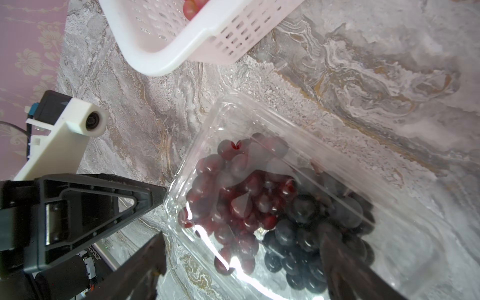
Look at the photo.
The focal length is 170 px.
### fingers to the container near (409, 261) how far
(in inches)
6.2 in.

### fingers to the white basket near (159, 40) how far
(in inches)
6.0 in.

